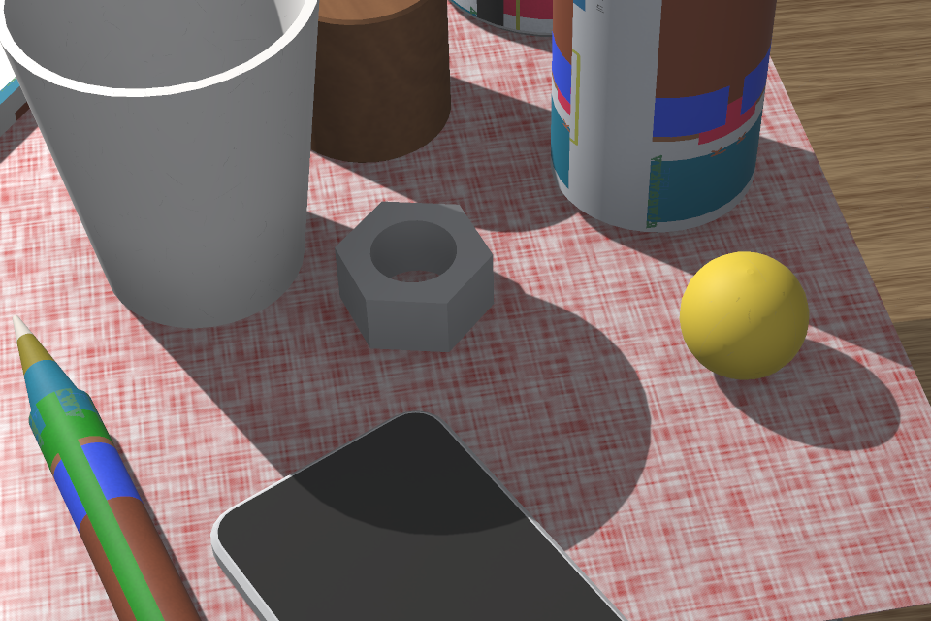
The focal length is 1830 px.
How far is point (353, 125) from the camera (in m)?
0.552
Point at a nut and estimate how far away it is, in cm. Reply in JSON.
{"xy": [408, 249], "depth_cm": 52.6}
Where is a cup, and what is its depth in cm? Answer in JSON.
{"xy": [178, 155], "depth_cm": 45.9}
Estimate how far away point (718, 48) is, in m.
0.485
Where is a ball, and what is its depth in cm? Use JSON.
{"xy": [744, 315], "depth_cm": 47.7}
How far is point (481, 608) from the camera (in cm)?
44.4
